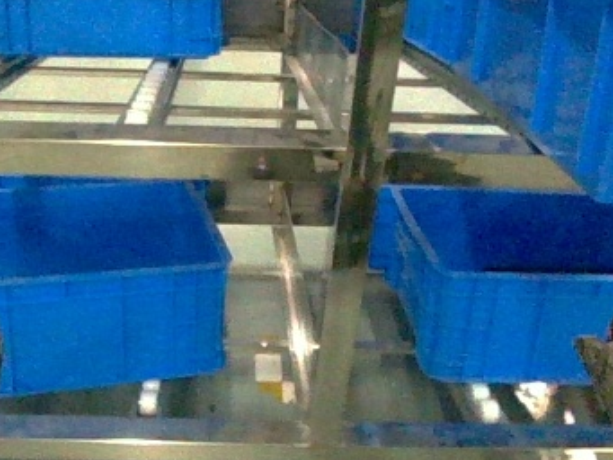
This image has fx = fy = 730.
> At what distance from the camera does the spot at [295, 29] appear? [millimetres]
I'd say 1258 mm.
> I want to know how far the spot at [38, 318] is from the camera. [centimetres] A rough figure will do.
Roughly 88 cm from the viewpoint.
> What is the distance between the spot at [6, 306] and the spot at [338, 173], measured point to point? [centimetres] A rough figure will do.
Around 45 cm.
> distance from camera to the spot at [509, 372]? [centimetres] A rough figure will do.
Around 104 cm.
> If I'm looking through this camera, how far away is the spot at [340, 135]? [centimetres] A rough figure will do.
Estimated at 70 cm.
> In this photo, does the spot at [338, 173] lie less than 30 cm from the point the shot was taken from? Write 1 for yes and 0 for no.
0
